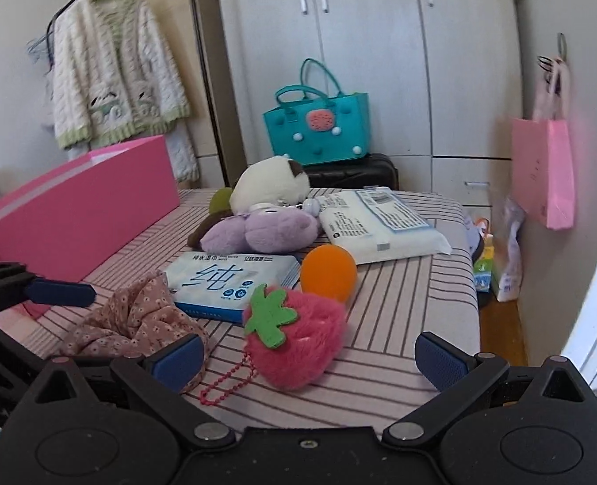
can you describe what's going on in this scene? a gripper is facing a striped surface with a fuzzy pink strawberry, an orange ball-like object, a scrunchie, some plush toys and a couple of packs on it. a pink box sits off to the left, and behind it all are white cabinets and a teal handbag. a knit cardigan hangs on the left and a pink bag hangs on the right wall.
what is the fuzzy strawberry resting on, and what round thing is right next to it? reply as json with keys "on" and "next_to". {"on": "striped cloth", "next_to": "orange ball-like object"}
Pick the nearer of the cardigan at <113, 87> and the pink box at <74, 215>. Looks like the pink box.
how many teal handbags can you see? there is one teal handbag.
